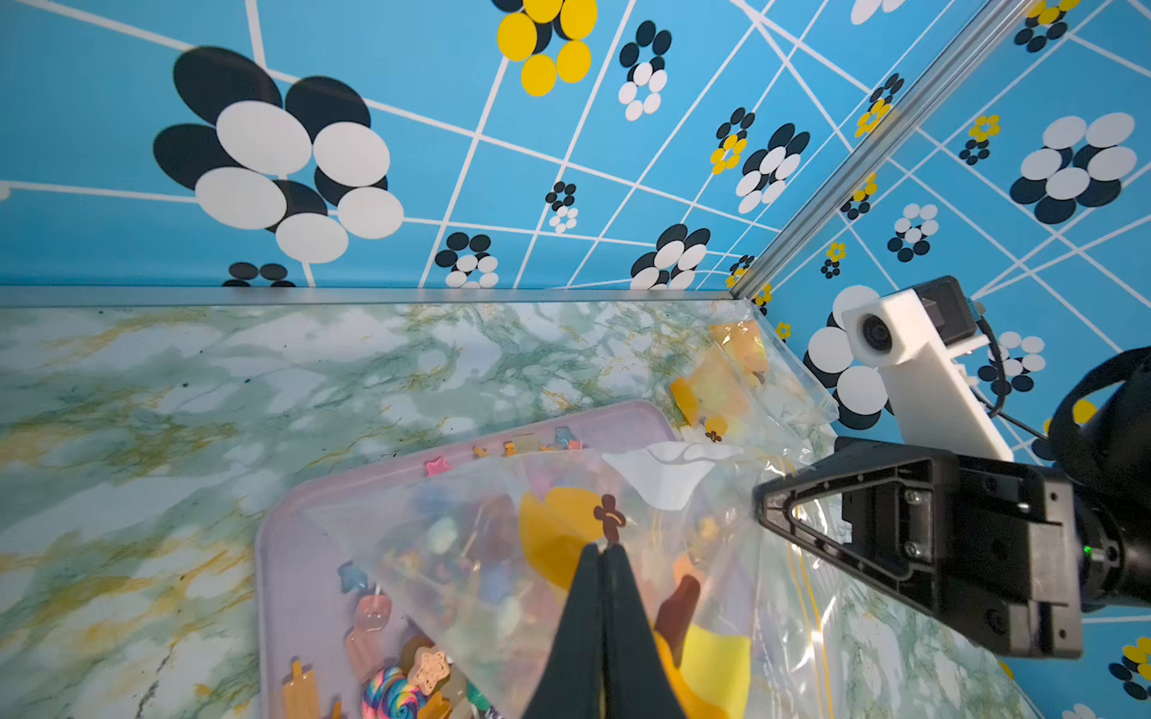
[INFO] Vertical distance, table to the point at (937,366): 291 mm
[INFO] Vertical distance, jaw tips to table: 259 mm
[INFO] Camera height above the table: 351 mm
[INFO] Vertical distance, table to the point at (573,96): 222 mm
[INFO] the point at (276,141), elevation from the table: 124 mm
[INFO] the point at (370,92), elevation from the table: 178 mm
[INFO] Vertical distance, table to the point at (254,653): 0 mm
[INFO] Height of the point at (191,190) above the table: 73 mm
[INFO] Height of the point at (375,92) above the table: 178 mm
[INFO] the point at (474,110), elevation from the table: 186 mm
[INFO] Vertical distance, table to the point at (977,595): 257 mm
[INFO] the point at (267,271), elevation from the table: 0 mm
